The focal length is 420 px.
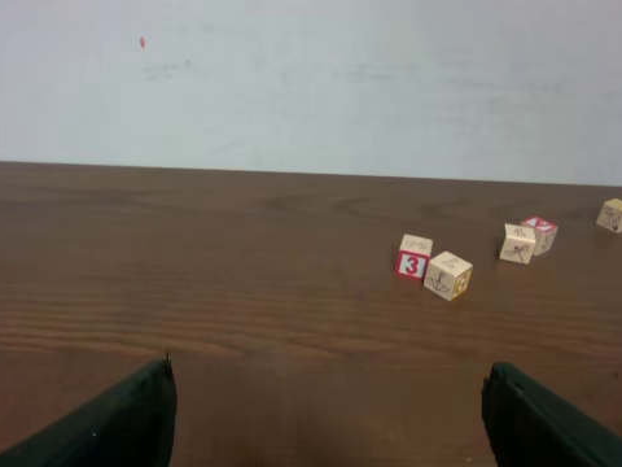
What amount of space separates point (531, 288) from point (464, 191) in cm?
21.6

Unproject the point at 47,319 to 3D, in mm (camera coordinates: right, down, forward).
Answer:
(-214, 70, 349)

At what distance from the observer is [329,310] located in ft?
1.208

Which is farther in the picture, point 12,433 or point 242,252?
point 242,252

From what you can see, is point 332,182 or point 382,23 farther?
point 332,182

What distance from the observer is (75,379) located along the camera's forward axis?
0.300 m

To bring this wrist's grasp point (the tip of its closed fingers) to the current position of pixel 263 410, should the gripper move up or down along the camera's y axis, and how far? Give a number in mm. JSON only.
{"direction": "down", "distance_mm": 84}

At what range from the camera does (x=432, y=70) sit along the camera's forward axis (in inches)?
21.40

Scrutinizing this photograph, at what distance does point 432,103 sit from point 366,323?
0.350m

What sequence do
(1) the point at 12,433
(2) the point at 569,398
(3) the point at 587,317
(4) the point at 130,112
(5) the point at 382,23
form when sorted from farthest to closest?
(4) the point at 130,112 → (5) the point at 382,23 → (3) the point at 587,317 → (2) the point at 569,398 → (1) the point at 12,433

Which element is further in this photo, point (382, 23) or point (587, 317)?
point (382, 23)

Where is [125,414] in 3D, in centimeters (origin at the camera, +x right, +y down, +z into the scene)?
(-3.2, 3.2, 7.5)

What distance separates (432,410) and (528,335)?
0.407ft

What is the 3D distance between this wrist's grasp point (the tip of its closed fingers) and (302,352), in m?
0.239

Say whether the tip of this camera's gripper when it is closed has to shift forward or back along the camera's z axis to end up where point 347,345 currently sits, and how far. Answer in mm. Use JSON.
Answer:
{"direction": "forward", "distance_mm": 239}

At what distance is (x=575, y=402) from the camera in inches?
11.45

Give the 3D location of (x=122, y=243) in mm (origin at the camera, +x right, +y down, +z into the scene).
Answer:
(-197, 10, 449)

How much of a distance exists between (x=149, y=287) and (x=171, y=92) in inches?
11.61

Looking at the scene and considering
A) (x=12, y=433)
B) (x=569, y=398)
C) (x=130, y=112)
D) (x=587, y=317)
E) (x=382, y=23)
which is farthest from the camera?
(x=130, y=112)

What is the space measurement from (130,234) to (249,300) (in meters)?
0.176

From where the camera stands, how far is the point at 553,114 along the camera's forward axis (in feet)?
1.868

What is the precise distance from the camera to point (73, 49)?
0.538 m

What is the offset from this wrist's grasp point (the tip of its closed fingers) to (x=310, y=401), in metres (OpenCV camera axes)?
(-0.004, 0.081, 0.194)

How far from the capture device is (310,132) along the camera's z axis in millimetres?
588

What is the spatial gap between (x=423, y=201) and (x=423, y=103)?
135 mm

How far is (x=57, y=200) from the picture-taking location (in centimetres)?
52.6

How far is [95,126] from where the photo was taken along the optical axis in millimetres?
587
